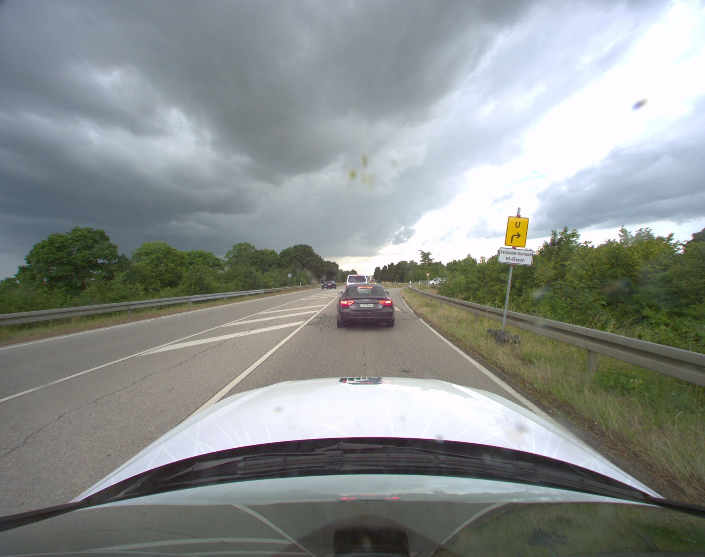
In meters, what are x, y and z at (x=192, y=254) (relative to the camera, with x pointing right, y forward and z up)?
(-35.53, 56.68, 4.79)

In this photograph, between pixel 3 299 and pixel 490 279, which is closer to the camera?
pixel 3 299

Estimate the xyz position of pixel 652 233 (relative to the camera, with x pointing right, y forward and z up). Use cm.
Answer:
(1574, 1405, 227)

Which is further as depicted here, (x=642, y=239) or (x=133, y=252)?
(x=133, y=252)

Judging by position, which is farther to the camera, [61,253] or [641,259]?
[61,253]

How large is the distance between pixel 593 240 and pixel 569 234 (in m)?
2.28

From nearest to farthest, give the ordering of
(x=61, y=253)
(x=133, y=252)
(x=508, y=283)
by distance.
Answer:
1. (x=508, y=283)
2. (x=61, y=253)
3. (x=133, y=252)

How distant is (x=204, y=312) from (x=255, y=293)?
11.6 metres

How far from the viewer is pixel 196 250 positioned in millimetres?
59651

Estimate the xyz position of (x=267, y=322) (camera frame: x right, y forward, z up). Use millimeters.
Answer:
(-3222, 9490, -1635)

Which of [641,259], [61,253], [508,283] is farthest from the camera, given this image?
[61,253]

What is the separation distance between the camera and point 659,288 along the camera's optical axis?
11.7m

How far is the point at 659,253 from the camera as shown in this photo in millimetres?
12640

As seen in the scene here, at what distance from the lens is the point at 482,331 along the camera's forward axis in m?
5.92

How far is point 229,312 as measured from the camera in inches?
511

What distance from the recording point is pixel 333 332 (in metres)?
7.70

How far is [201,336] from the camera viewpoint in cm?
742

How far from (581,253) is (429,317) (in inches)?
539

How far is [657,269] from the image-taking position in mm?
13843

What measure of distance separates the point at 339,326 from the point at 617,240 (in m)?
18.1

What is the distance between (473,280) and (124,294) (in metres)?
30.4

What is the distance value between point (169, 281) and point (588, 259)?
53.3m

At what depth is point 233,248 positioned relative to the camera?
7657 cm
